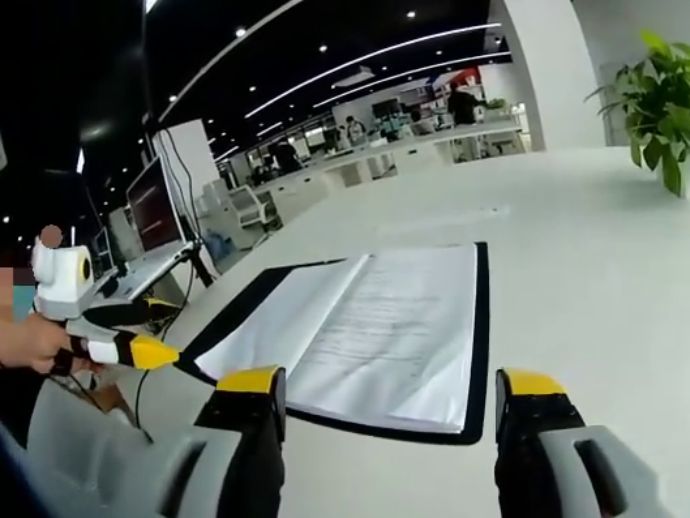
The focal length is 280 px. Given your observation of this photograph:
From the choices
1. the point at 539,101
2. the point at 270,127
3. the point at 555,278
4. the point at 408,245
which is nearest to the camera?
the point at 555,278

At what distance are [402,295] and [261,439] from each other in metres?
0.276

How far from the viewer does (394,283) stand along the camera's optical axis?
0.373 metres

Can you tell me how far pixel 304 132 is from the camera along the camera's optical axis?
554.0 cm

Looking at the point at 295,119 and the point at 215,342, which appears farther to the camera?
the point at 295,119

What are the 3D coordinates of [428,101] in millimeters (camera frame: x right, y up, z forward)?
(1465, 2951, 4346)

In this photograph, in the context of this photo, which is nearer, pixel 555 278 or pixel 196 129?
pixel 555 278

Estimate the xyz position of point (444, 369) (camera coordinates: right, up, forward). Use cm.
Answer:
(8.2, -9.6, 21.1)

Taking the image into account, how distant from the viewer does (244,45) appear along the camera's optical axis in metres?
2.641

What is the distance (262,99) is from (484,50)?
5097 millimetres

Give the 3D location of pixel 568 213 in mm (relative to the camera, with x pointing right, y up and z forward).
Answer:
(395, 82, 369)

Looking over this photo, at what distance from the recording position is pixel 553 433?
0.217 feet

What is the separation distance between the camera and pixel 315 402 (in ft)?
0.776

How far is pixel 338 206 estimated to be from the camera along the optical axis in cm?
95.4

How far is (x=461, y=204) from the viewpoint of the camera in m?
0.586

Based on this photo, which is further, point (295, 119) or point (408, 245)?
point (295, 119)

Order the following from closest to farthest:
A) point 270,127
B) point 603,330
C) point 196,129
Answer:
point 603,330 < point 196,129 < point 270,127

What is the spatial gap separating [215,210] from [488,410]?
4.075m

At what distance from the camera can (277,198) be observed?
3.018m

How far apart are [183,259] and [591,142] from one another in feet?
10.438

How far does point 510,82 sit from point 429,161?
492.5 cm

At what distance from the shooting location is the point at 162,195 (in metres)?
0.582

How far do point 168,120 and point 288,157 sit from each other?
2.386 meters
